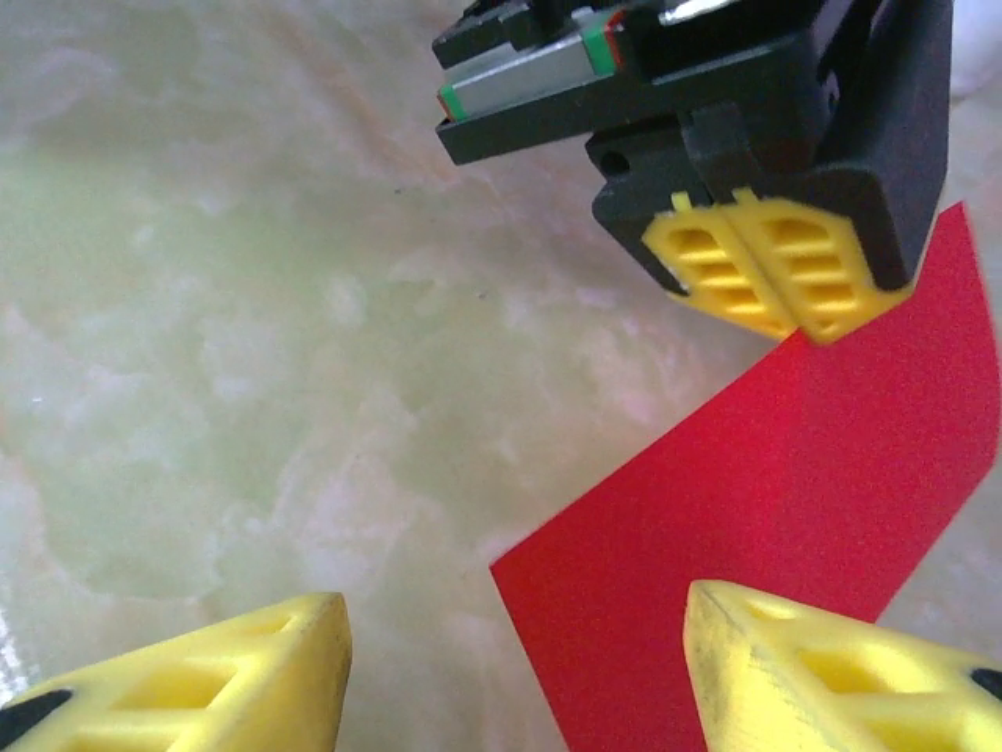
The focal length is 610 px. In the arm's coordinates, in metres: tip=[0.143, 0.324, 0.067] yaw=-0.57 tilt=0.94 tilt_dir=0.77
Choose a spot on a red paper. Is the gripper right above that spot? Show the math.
Red paper: pixel (808, 486)
Going straight down, the gripper lands at: (447, 641)
Offset right in the picture ≈ 0.081 m
Offset up in the picture ≈ 0.032 m
Picture right, in the arm's axes = (cos(yaw), sin(yaw)) = (cos(-0.57), sin(-0.57)) = (0.842, -0.540)
Picture up, in the arm's axes = (-sin(yaw), cos(yaw)) = (0.540, 0.842)
Move = offset right × picture right + offset up × picture up = 0.081 × (0.842, -0.540) + 0.032 × (0.540, 0.842) = (0.085, -0.017) m
Goal = tip + move = (0.143, 0.324) + (0.085, -0.017) = (0.228, 0.307) m
Distance to move = √(0.085² + (-0.017)²) = 0.087 m
Lined up (within 0.02 m)? 0.087 ≥ 0.02, so no
